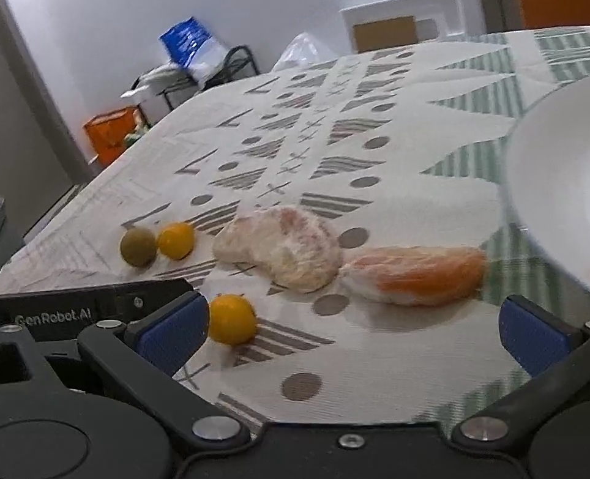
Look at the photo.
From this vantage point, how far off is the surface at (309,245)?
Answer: 0.238 m.
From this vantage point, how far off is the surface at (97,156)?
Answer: 2.699 m.
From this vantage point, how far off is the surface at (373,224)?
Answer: 0.250 m.
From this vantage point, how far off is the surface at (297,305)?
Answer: 0.228 m.
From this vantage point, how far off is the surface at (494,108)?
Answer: 0.291 m.
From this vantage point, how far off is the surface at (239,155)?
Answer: 0.383 m.
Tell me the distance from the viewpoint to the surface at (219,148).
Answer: 0.408 m.
